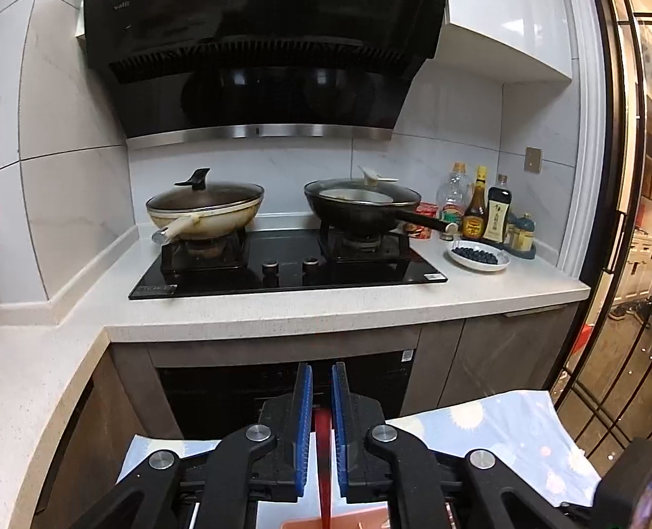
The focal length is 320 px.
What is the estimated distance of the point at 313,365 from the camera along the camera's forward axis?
0.65 meters

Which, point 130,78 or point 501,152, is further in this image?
point 501,152

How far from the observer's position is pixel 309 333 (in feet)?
1.97

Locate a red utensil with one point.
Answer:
(323, 470)

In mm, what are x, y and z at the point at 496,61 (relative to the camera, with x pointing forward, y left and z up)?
(782, -565, 690)

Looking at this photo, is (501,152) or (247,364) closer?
(247,364)

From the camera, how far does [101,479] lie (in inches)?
14.60

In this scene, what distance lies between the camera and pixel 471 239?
3.397ft

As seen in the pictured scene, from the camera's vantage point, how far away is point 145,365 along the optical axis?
0.57 meters

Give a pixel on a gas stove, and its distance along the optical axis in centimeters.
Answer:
(290, 265), 79.5 centimeters

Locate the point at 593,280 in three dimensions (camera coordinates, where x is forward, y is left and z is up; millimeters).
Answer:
(777, -893, -30)

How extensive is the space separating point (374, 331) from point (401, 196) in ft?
1.21

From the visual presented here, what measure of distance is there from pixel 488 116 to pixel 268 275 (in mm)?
1107

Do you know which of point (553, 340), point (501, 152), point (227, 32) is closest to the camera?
point (227, 32)

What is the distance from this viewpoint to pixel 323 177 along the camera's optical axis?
1080 millimetres

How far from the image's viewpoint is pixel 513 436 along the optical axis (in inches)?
14.84

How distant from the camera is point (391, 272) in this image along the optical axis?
0.78 meters

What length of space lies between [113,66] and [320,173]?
2.506ft

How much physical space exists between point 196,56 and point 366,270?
28.57 inches
